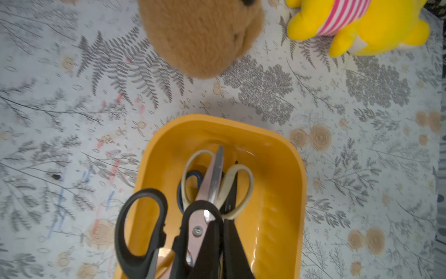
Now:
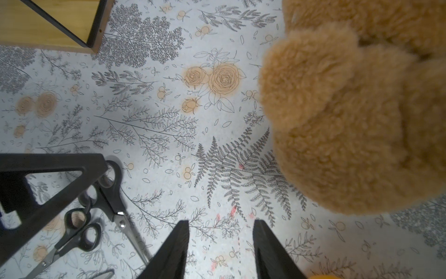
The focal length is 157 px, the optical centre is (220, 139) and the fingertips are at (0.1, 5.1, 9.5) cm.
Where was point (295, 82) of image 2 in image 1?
out of view
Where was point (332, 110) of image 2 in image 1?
out of view
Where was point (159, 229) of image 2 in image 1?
[32, 117]
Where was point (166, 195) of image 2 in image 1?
[40, 84]
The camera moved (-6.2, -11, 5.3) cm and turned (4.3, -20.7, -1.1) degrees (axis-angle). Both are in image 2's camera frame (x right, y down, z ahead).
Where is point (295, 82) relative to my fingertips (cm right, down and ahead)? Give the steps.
Match in image 1: out of view, so can't triangulate
Depth by eye ≈ 9.7 cm
Right of the camera ≈ 4.6 cm
Down from the camera ≈ -3.3 cm
Offset = (right, down, depth) − fingertips = (4.6, -3.3, 9.7) − (0.1, 5.1, 9.5) = (4.5, -8.4, 0.2) cm
Is that point where the fingertips would close? no
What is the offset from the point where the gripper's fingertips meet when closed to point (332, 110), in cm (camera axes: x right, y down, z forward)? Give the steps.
Match in image 1: out of view, so can't triangulate
Depth by eye ≈ 9.4 cm
Right of the camera ≈ 6.8 cm
Down from the camera ≈ -1.6 cm
Offset = (right, down, depth) − fingertips = (6.8, -1.6, 9.4) − (0.1, 5.1, 9.5) = (6.7, -6.7, -0.1) cm
Is that point where the fingertips would close? no
